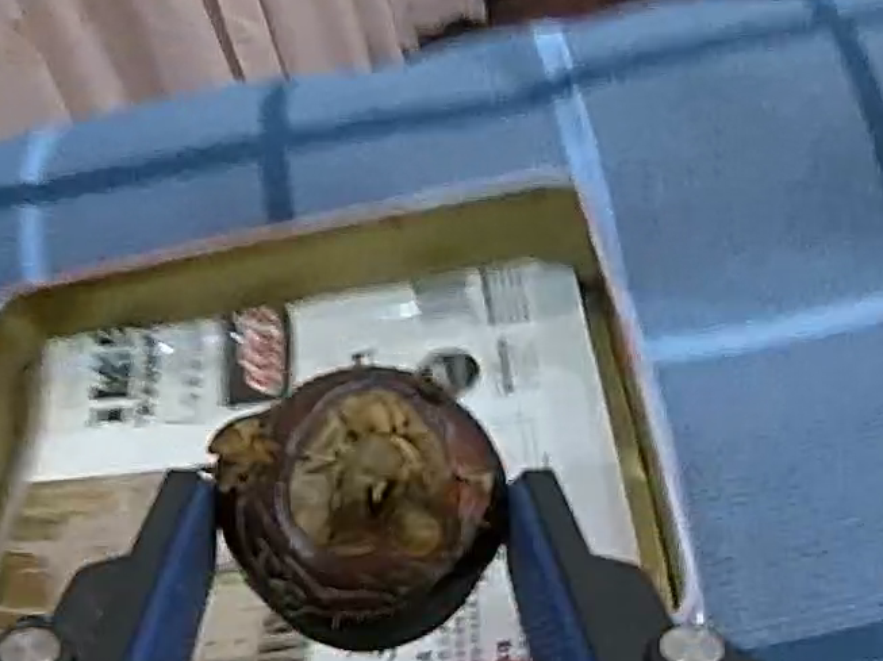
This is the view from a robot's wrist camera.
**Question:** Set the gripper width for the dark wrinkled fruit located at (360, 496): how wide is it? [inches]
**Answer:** I'd estimate 1.6 inches.

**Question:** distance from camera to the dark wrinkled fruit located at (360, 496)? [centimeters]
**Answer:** 11.2 centimeters.

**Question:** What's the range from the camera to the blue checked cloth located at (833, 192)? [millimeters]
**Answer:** 236 millimeters from the camera.

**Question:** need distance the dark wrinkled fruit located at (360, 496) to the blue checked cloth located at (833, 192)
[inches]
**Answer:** I'd say 8.2 inches.

